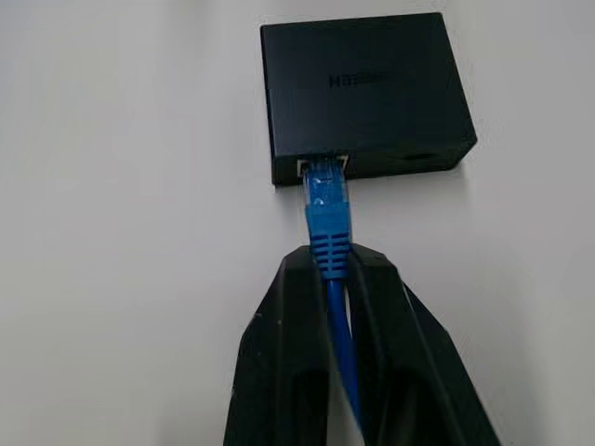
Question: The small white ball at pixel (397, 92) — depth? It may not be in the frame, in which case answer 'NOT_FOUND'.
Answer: NOT_FOUND

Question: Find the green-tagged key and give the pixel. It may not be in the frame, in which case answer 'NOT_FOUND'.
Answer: NOT_FOUND

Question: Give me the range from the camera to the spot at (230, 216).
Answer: 11.3 cm

